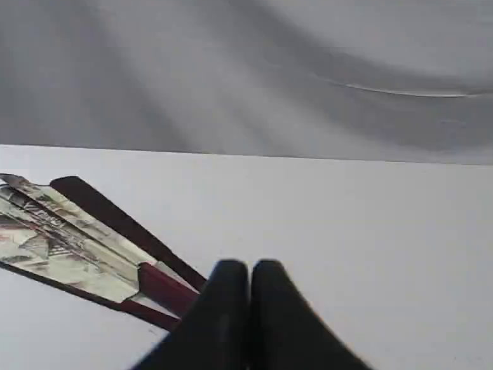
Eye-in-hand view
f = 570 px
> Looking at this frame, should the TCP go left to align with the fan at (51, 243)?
yes
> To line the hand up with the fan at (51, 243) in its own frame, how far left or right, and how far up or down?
left: 6.5 in, down: 6.5 in
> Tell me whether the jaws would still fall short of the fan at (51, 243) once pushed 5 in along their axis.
yes
